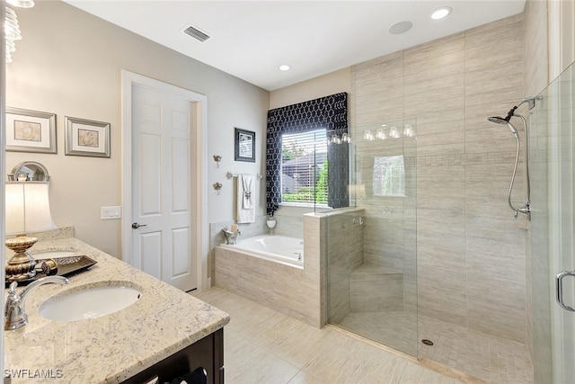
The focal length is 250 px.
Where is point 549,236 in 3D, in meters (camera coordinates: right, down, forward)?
(1.40, 0.23, 1.35)

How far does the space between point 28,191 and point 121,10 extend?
1.77m

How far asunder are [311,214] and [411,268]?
1.11 metres

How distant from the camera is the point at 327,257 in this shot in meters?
2.46

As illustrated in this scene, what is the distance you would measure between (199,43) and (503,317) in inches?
153

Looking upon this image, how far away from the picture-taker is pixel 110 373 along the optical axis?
0.63 m

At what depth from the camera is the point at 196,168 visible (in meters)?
3.13

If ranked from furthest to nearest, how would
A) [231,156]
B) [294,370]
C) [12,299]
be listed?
[231,156], [294,370], [12,299]

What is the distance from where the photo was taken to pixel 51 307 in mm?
1062

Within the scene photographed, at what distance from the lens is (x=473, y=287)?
235cm

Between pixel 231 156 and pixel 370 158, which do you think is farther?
pixel 231 156

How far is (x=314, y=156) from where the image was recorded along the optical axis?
326 centimetres

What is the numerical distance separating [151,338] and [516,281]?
9.10ft

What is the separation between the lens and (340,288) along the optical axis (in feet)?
8.34

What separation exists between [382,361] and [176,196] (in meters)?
2.58

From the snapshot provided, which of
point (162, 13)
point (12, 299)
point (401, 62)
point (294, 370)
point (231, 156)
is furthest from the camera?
point (231, 156)

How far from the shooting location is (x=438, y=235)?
2.54m

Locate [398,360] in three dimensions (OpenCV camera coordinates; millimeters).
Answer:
(842, 1274, 1927)

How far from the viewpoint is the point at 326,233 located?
97.3 inches

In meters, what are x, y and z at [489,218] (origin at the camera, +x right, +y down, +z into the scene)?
(1.82, 0.23, 2.29)

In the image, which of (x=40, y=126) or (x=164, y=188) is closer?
(x=40, y=126)

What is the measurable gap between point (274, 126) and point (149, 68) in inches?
68.7
